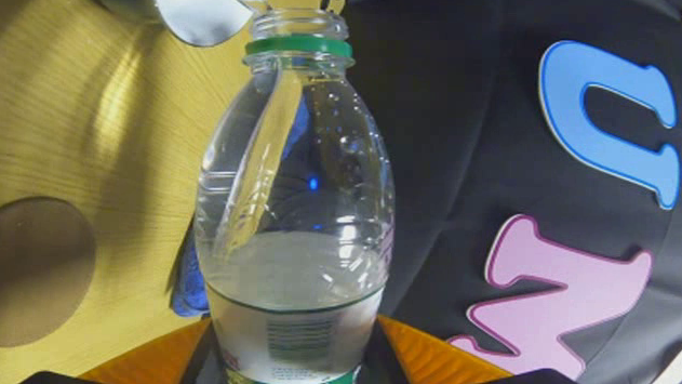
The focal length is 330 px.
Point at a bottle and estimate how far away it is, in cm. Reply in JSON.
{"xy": [294, 194], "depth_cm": 9.0}
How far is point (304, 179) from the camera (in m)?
0.089
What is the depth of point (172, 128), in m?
0.202
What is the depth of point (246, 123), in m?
0.091
